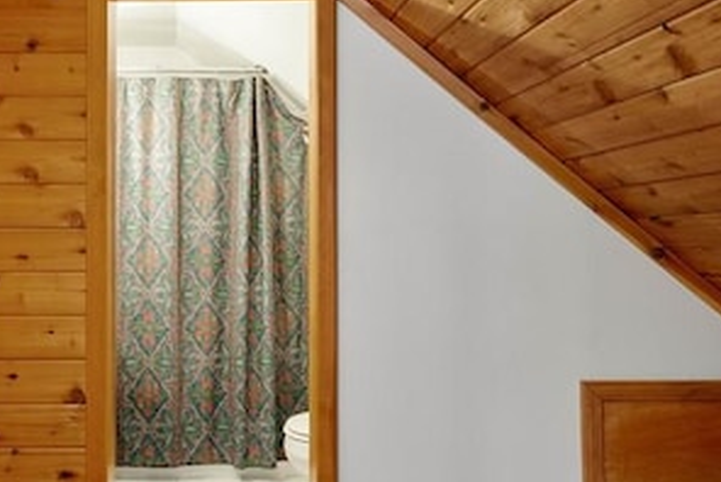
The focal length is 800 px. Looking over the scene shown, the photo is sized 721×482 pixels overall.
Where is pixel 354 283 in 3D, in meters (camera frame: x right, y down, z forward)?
(-0.03, 0.12, 2.38)

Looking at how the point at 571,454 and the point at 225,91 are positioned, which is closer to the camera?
the point at 571,454

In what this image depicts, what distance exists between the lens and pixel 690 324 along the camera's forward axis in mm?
2598

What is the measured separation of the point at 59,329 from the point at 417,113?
1.23 m

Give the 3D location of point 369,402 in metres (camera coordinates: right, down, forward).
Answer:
(0.01, 0.47, 2.38)

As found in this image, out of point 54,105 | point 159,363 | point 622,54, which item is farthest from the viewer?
point 159,363

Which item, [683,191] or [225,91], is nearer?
[683,191]

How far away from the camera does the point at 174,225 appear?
3675mm

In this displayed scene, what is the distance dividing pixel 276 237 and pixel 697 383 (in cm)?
190

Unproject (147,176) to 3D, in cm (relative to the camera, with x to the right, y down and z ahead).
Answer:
(-101, -31, 367)

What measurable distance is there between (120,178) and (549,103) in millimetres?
2147

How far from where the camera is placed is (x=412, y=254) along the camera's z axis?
7.92 feet

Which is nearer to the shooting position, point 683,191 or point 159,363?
point 683,191

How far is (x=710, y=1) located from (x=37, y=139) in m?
1.68

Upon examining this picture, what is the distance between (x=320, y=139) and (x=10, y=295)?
3.32 feet

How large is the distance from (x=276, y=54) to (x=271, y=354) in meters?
1.39

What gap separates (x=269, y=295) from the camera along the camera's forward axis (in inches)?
147

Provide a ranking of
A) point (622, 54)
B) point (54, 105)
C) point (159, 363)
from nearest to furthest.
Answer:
point (622, 54), point (54, 105), point (159, 363)

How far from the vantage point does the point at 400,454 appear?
240cm

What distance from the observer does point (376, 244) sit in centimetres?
239

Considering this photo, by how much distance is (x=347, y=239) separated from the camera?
2370 mm

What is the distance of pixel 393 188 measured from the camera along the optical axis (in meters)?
2.40

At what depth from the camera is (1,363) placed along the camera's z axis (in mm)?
2176
